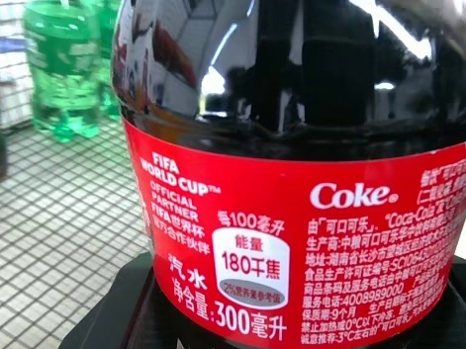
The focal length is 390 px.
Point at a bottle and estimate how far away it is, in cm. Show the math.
Position in the image: (60, 20)
Endpoints: (28, 61), (98, 55)
Size in the image = sqrt((98 - 28)^2 + (61 - 55)^2) = 70 px
True size: about 5.5 cm
Depth = focal length * true size / size in the image = 390 * 5.5 / 70 = 30.6 cm
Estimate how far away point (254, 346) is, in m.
0.061
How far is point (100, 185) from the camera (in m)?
0.334
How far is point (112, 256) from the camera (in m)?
0.280
